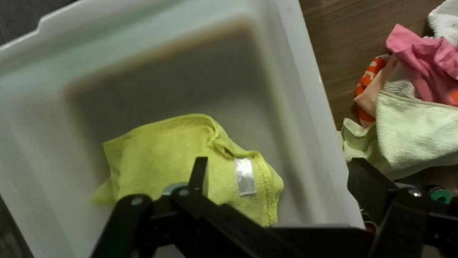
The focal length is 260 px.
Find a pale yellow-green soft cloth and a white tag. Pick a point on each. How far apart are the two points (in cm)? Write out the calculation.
Pale yellow-green soft cloth: pixel (151, 154), depth ≈ 25.5 cm
White tag: pixel (244, 166), depth ≈ 25.9 cm
Offset in the image plane ≈ 9.1 cm
Depth offset = 25.9 - 25.5 = 0.4 cm
Total distance = sqrt(offset in the image plane^2 + depth offset^2) = sqrt(9.1^2 + 0.4^2) = 9.1 cm
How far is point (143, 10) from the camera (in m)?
0.182
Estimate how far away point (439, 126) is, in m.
0.415
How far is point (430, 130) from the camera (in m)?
0.420
